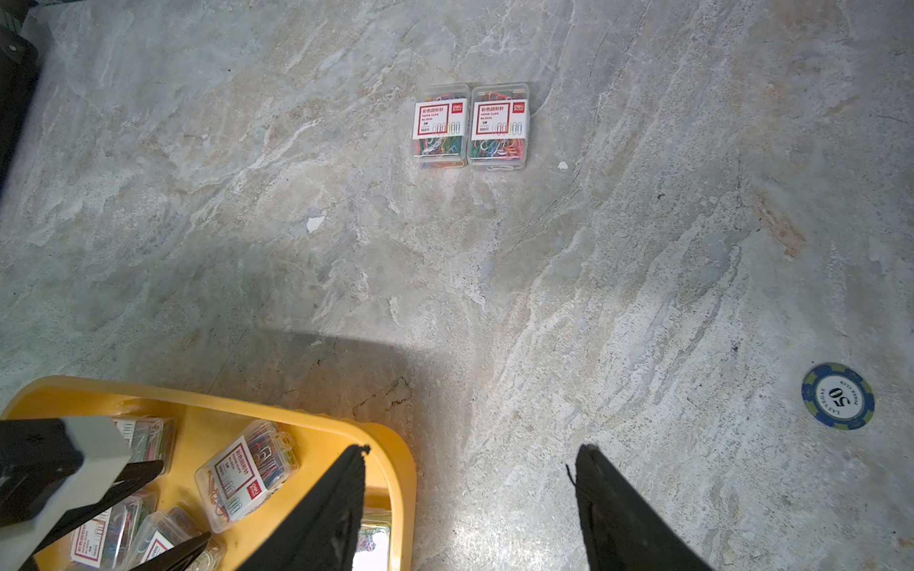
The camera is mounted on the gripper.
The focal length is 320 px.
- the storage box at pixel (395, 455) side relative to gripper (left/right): Left.
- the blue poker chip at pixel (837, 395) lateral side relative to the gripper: Right.
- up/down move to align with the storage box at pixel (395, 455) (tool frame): Down by 10.5cm.
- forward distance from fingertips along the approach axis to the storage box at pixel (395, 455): 8.2cm.
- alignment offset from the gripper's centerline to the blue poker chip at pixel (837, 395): Right by 26.0cm; down by 7.9cm.
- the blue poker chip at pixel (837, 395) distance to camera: 22.4cm.
